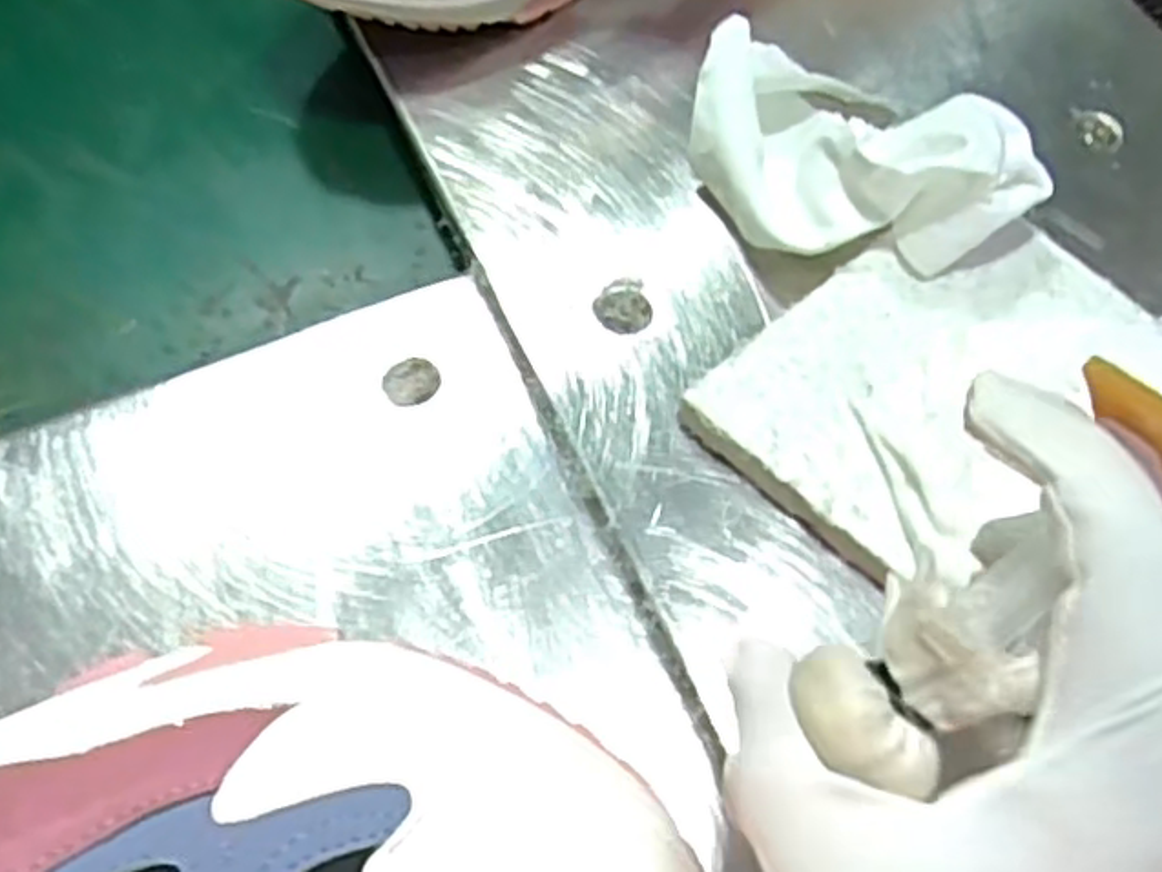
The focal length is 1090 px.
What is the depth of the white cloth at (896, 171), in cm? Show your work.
Endpoints: (698, 75), (1053, 193)
Physical size ≈ 11.9 cm
Size in the image = √((1053 − 698)² + (193 − 75)²) = 374 px
Depth = focal length × physical size / size in the image = 1090 × 11.9 / 374 = 34.7 cm
